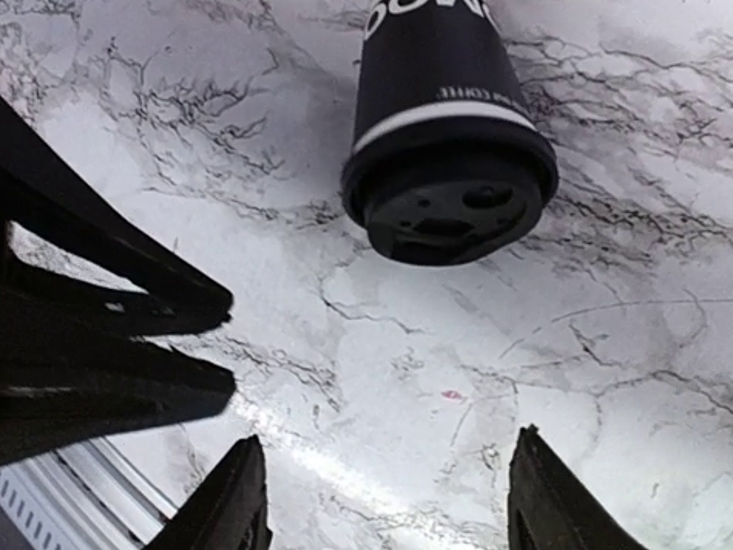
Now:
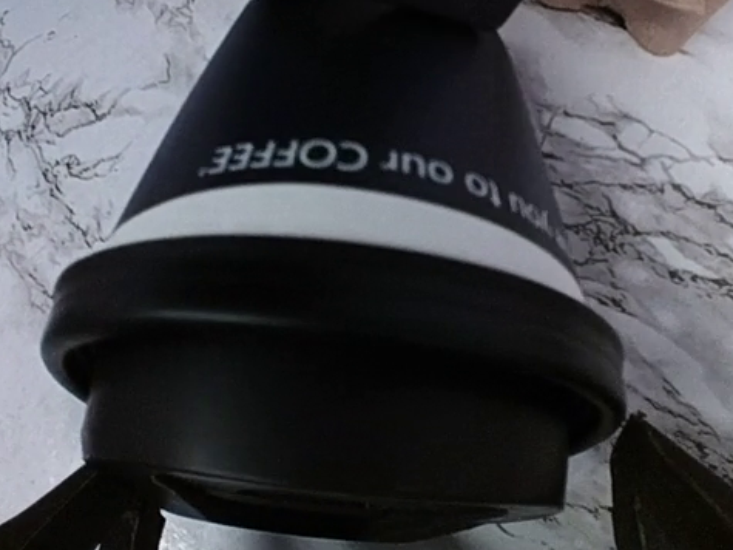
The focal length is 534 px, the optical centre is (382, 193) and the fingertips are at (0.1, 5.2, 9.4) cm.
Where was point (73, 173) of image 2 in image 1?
[237, 136]
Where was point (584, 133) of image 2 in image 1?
[525, 52]
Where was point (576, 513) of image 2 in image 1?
[550, 244]
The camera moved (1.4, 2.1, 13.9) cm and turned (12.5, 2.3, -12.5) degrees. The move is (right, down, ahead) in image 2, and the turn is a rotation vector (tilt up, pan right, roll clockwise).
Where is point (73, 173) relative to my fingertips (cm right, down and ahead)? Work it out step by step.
Same point in image 1: (237, 136)
Lens distortion: too large to triangulate
Depth ≈ 17.0 cm
Right of the camera ≈ -11.1 cm
Down from the camera ≈ -0.7 cm
Offset = (right, down, depth) - fingertips = (-11.1, -0.7, 17.0) - (0.1, 5.2, 9.4) = (-11.2, -5.9, 7.6) cm
Between the fingers? no
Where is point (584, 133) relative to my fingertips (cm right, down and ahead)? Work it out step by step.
Same point in image 1: (525, 52)
Lens distortion: small
Corrected for the turn = (525, 52) rotated by (-12.5, -2.3, 12.5) degrees = (513, 202)
Parallax in x = 513 - 584 = -71 px
Pixels from centre = 513 - 382 = 131 px
Depth = (focal length × move right - pixels from centre × move ahead) / parallax = (534 × 1.4 - 131 × 13.9) / (-71) = (747.6 - 1820.9) / (-71) = -1073.3 / (-71) = 15.1 cm
Right of the camera ≈ 6.0 cm
Down from the camera ≈ -1.8 cm
Offset = (right, down, depth) - fingertips = (6.0, -1.8, 15.1) - (0.1, 5.2, 9.4) = (5.9, -7.0, 5.7) cm
Between the fingers? no
